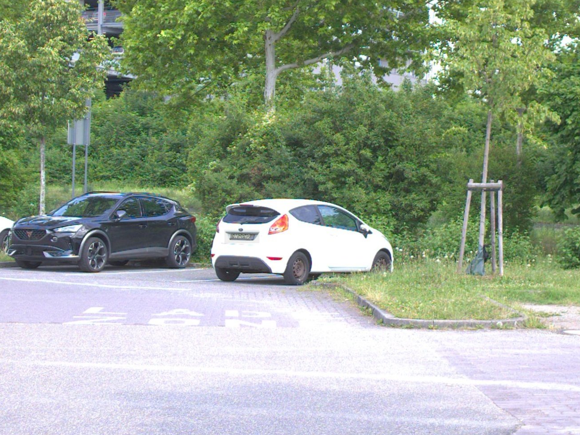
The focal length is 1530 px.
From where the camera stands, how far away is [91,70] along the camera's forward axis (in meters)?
32.0

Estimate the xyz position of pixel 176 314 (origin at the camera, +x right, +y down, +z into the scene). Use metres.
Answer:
(-1.35, 1.15, 18.19)

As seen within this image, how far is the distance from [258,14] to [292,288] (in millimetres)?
20754

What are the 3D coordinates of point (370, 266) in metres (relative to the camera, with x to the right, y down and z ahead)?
(1.41, 0.85, 27.09)

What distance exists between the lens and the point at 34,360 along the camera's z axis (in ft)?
42.1

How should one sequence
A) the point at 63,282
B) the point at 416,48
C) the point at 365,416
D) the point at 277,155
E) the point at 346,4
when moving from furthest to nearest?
the point at 416,48 → the point at 346,4 → the point at 277,155 → the point at 63,282 → the point at 365,416

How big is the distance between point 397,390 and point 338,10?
36.0 m

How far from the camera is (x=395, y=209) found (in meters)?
35.0

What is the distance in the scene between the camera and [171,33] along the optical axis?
45523mm

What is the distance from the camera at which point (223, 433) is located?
918cm

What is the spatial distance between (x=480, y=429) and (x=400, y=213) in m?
25.9

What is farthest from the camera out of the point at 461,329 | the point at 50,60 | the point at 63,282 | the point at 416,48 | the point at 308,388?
the point at 416,48

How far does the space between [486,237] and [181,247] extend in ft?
20.3

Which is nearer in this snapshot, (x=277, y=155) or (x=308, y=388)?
(x=308, y=388)

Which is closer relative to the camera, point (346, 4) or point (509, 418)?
point (509, 418)

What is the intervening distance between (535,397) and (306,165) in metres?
25.5

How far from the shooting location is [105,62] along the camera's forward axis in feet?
104

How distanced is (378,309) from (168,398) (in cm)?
865

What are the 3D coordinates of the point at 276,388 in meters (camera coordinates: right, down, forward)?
(-0.10, 1.25, 11.27)

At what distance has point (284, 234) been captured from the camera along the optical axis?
2552 centimetres

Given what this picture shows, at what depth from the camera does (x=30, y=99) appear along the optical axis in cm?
3198

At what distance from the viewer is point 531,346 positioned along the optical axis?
14.7 m

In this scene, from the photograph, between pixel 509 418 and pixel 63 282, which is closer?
pixel 509 418
